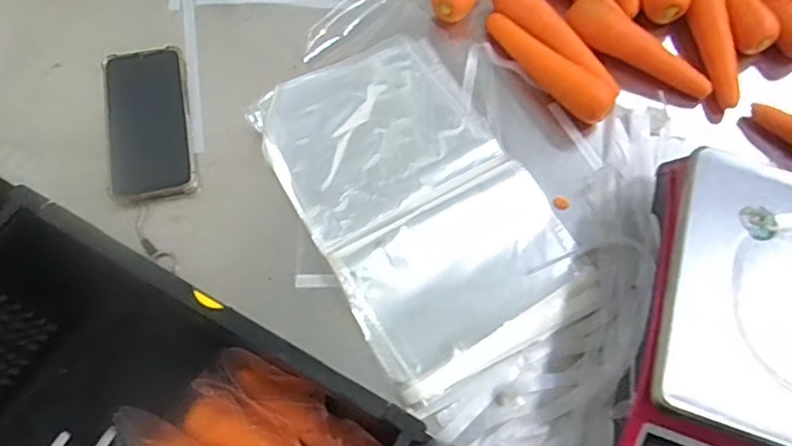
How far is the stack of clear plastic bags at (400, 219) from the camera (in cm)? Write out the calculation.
Edges: (338, 63), (506, 356)
True span parallel to the image plane ≈ 31.8 cm
Span in pixels = √((506 − 338)² + (356 − 63)²) = 338 px
Focal length ≈ 590 px
Depth = focal length × true span / span in pixels = 590 × 31.8 / 338 = 55.5 cm
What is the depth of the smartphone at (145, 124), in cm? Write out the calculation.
Edges: (138, 51), (156, 198)
True span parallel to the image plane ≈ 14.3 cm
Span in pixels = √((156 − 138)² + (198 − 51)²) = 148 px
Depth = focal length × true span / span in pixels = 590 × 14.3 / 148 = 57.0 cm
